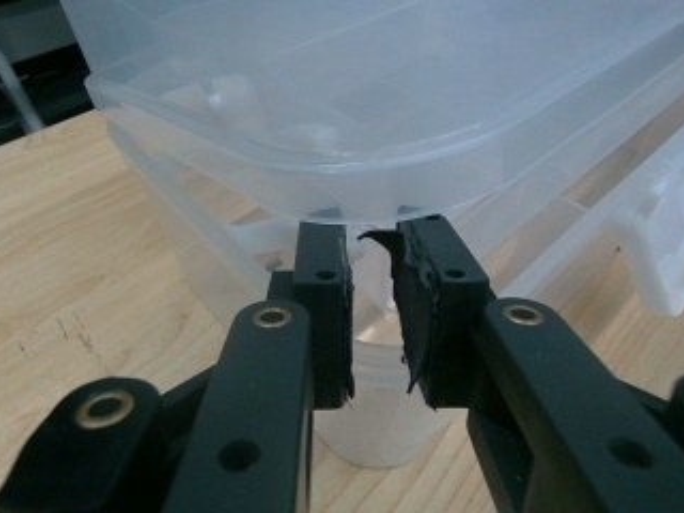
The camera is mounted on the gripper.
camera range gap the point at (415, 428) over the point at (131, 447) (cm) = 12.8
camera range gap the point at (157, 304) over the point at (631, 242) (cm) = 7.5
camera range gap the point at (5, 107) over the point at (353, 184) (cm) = 148.6
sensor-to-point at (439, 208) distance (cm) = 10.4
